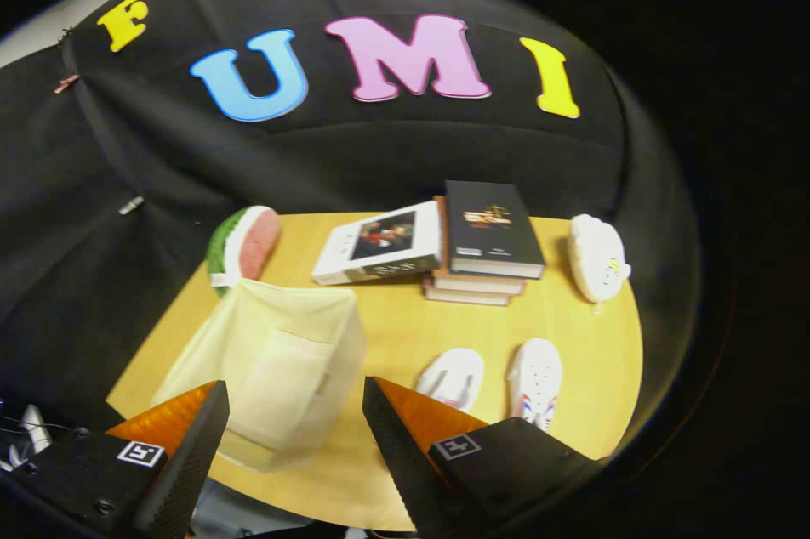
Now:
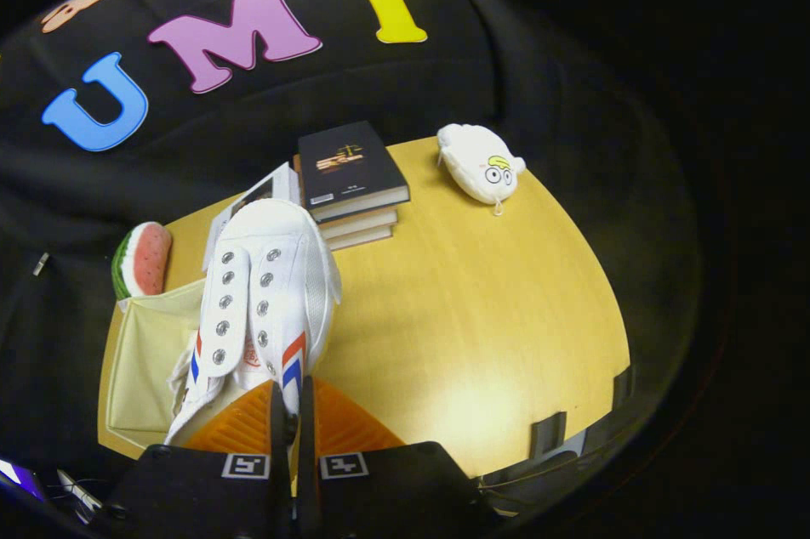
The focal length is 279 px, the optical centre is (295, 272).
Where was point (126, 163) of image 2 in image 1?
[259, 142]
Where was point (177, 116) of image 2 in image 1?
[329, 114]
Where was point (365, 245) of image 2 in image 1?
[481, 306]
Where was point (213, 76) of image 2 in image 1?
[379, 89]
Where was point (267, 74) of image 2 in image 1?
[429, 104]
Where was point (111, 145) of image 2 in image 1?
[254, 119]
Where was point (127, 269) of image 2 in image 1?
[232, 244]
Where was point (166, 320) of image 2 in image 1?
[263, 312]
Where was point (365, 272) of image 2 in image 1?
[474, 333]
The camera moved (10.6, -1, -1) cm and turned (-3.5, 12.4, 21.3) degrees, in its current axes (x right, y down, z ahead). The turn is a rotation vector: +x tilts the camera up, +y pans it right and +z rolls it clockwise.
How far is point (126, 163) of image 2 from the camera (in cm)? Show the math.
In image 1: (259, 142)
Lens distortion: too large to triangulate
Depth: about 66.1 cm
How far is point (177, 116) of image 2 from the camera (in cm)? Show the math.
In image 1: (329, 114)
Lens distortion: too large to triangulate
Depth: about 57.9 cm
